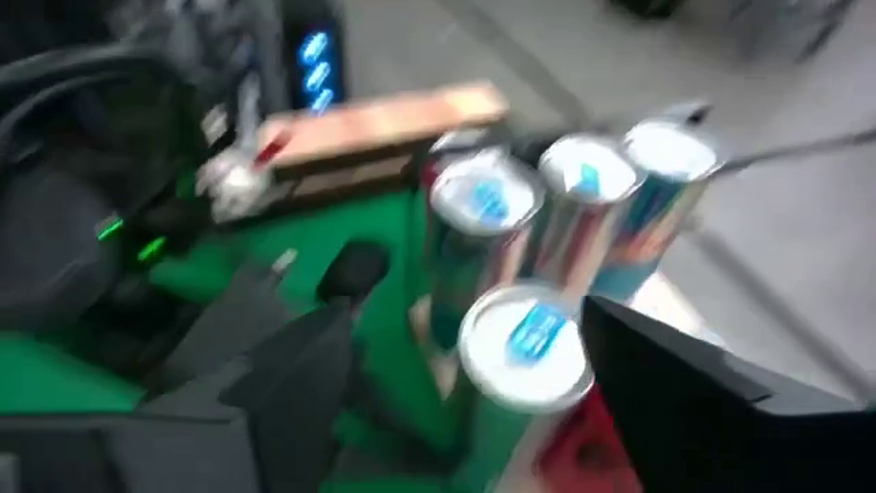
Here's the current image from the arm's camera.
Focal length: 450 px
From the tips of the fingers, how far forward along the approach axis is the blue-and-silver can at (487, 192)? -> The blue-and-silver can at (487, 192) is 11.7 centimetres ahead.
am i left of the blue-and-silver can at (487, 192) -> yes
